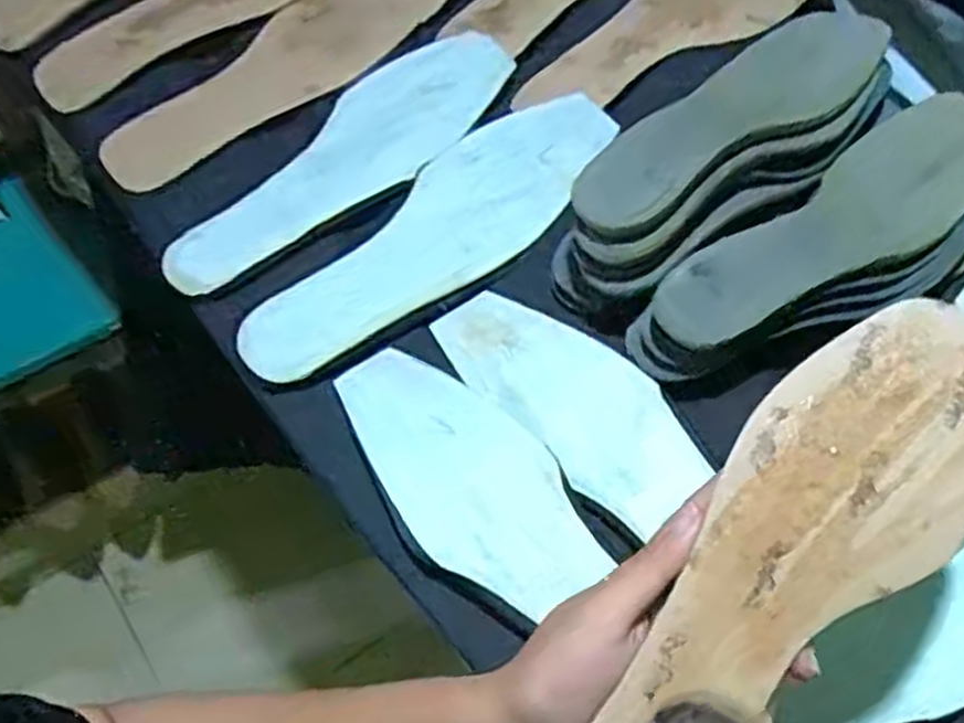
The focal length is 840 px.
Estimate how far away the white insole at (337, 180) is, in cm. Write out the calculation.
Endpoints: (184, 294), (491, 37)
Actual size ~ 26.0 cm
Size in the image = sqrt((491 - 184)**2 + (294 - 37)**2) = 400 px
Depth = focal length * actual size / size in the image = 840 * 26.0 / 400 = 54.6 cm
